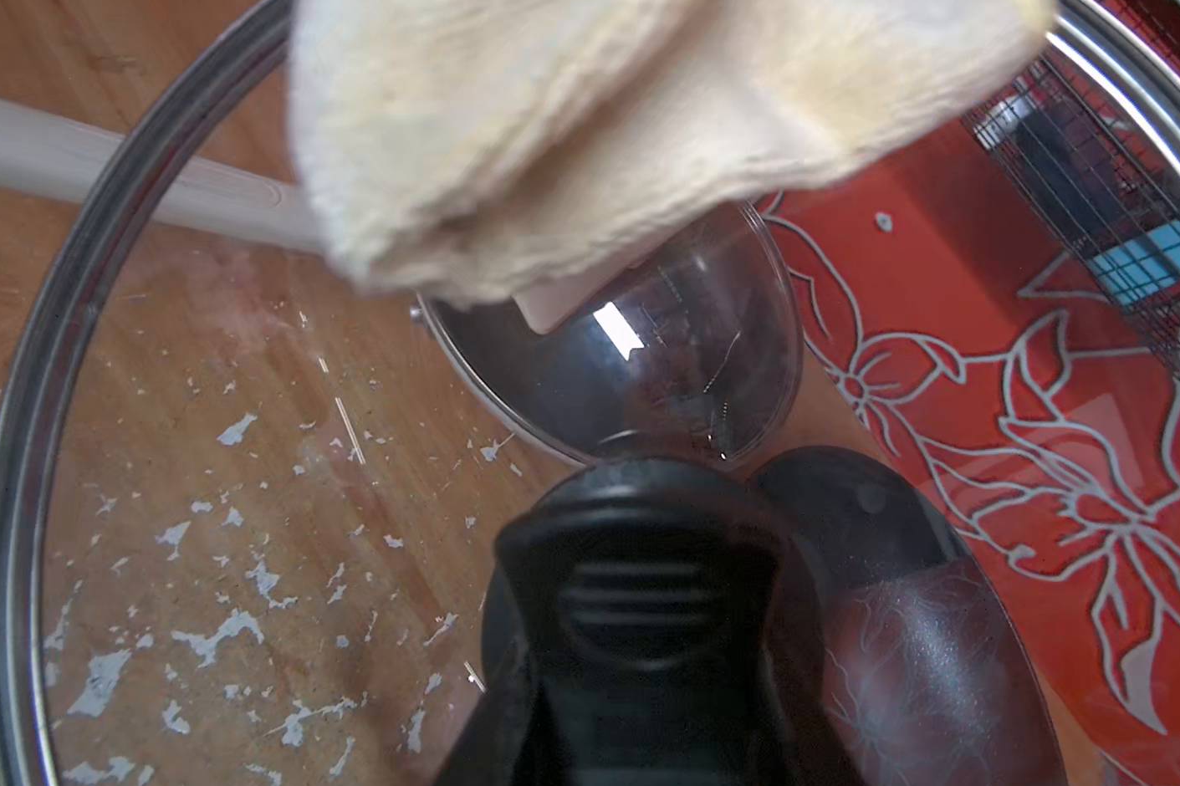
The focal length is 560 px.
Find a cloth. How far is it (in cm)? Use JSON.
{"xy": [610, 33], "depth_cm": 7.9}
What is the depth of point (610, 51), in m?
0.079
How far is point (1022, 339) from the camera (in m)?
0.524
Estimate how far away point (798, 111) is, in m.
0.101
